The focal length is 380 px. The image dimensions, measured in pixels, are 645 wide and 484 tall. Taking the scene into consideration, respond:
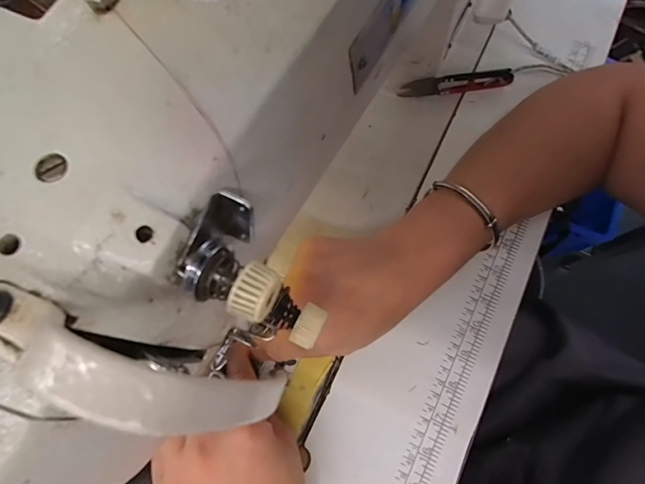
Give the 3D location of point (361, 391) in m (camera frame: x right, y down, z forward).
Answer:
(0.030, 0.114, 0.287)

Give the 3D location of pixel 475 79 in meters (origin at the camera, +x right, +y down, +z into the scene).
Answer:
(0.142, -0.150, 0.343)

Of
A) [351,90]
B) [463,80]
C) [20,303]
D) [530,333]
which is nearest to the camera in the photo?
[20,303]

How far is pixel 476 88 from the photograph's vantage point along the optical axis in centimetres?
34.9

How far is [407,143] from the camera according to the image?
344 millimetres

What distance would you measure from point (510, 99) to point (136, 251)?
1.222ft

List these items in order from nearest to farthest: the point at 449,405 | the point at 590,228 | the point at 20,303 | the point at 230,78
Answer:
1. the point at 20,303
2. the point at 230,78
3. the point at 449,405
4. the point at 590,228

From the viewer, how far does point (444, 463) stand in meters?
0.27

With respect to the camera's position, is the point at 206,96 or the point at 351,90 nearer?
the point at 206,96

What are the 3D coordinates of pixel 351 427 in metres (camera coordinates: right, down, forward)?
(0.023, 0.139, 0.281)

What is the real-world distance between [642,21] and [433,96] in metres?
0.44

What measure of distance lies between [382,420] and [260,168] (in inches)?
9.23

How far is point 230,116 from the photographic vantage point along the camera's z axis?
105 mm

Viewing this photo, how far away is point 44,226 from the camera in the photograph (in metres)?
0.09

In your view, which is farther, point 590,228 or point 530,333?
point 590,228

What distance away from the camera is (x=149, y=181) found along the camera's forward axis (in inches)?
3.85

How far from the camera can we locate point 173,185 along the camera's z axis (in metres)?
0.10

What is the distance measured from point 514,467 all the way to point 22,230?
0.43 metres

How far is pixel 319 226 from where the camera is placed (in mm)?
324

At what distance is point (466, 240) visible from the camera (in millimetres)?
252

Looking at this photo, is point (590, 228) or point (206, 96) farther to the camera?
point (590, 228)

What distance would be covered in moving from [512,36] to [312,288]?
319 millimetres

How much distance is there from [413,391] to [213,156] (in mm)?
248
